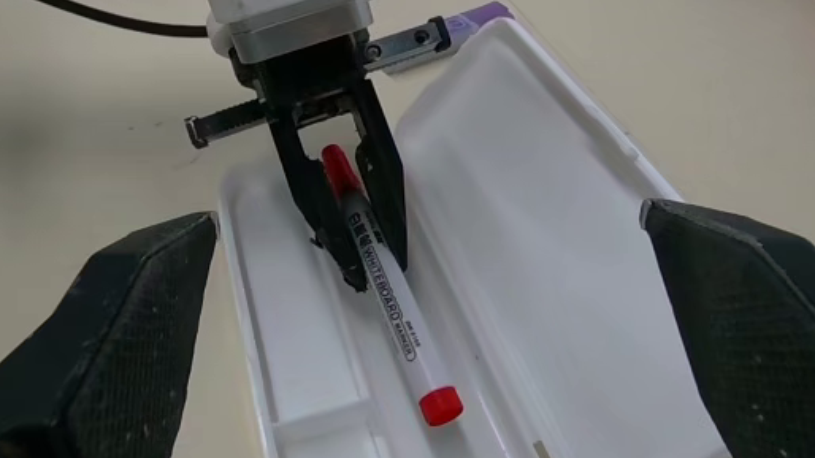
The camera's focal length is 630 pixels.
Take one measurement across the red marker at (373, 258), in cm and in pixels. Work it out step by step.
Physical span ≈ 12.5 cm
Endpoints: (324, 150), (447, 421)
Span in the image = √((447 − 324)² + (421 − 150)²) = 298 px
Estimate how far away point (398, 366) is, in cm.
24.2
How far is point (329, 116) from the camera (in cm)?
25.7
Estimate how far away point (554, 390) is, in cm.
22.3
